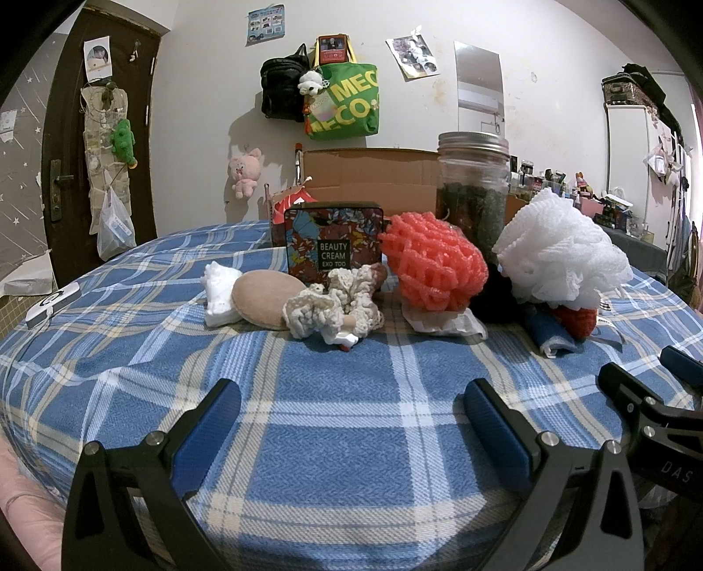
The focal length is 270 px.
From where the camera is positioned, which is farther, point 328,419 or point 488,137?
point 488,137

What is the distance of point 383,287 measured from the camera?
0.20m

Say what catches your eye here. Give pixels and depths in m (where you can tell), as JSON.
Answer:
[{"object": "plaid tablecloth", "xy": [334, 421], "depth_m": 0.099}, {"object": "coral foam net", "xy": [432, 263]}, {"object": "cream tin", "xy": [334, 237], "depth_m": 0.182}]

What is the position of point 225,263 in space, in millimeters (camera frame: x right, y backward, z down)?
(-138, -267, -45)

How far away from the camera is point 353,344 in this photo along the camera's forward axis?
14.1 cm

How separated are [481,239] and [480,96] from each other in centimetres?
150.7

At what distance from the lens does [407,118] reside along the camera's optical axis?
1.11 meters

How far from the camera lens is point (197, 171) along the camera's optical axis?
1.19 metres

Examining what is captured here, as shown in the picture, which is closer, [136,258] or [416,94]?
[136,258]

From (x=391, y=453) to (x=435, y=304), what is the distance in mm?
78

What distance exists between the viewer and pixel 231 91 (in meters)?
0.99

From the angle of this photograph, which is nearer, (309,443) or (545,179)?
(309,443)

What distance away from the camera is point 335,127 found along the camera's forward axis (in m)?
0.99

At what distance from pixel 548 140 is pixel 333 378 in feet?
6.15

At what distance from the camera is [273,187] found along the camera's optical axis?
126.4cm

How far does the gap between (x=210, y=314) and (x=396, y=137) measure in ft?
4.44

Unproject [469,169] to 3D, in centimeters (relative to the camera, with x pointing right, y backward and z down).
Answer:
(8.2, -15.9, -9.5)

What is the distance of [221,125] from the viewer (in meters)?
1.08
